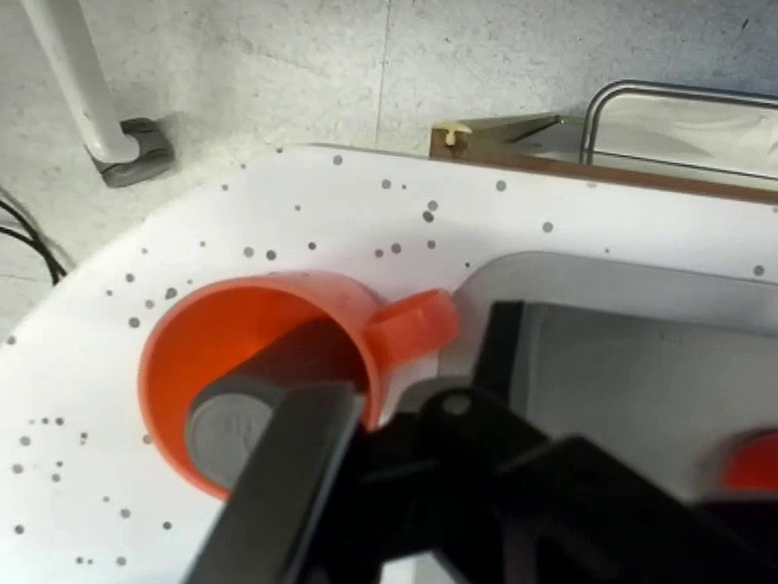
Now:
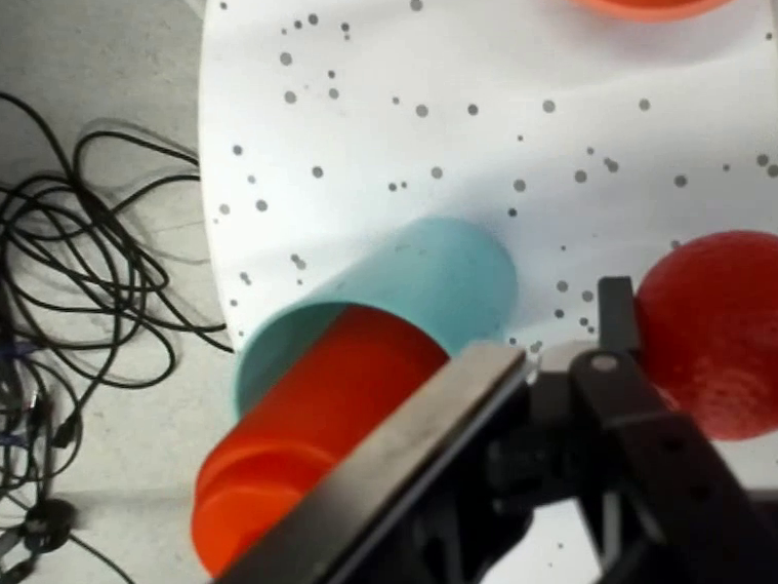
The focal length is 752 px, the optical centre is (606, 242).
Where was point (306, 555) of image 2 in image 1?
on the gripper
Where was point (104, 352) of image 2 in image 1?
out of view
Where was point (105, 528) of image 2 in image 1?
out of view
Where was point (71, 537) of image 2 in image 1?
out of view
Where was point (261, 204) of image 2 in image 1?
out of view
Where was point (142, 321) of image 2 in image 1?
out of view
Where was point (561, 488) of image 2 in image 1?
on the gripper
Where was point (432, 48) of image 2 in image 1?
[149, 473]
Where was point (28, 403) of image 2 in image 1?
out of view
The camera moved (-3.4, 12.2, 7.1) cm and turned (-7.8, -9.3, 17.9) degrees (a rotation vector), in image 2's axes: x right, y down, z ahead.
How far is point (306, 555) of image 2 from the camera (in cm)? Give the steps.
Same point in image 1: it moves with the camera, so can't triangulate
Depth: about 8.3 cm
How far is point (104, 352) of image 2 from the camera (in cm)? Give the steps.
Same point in image 1: out of view, so can't triangulate
Depth: about 91.8 cm
